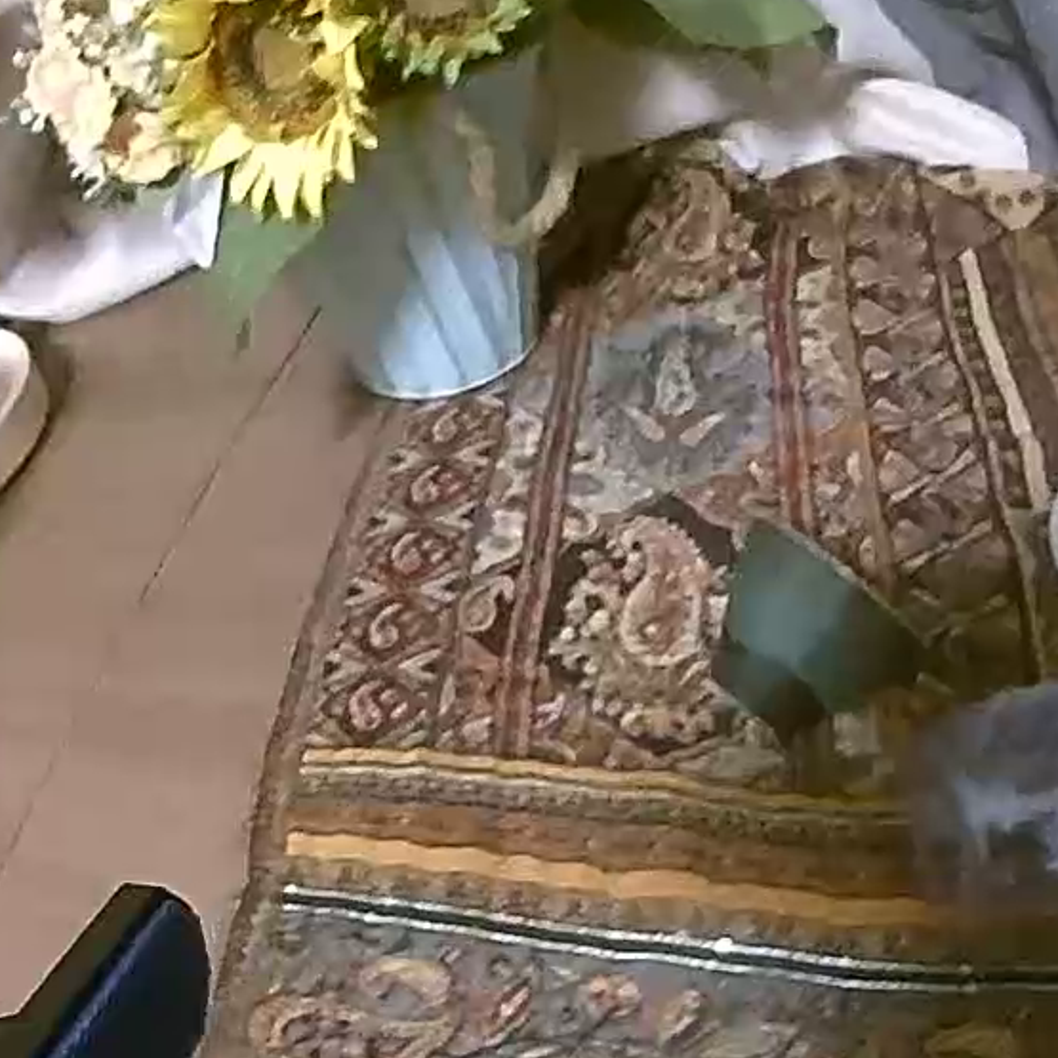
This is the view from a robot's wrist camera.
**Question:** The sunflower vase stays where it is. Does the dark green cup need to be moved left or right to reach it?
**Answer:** left

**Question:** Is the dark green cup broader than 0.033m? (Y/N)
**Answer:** Y

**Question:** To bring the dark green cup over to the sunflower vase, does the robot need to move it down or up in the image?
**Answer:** up

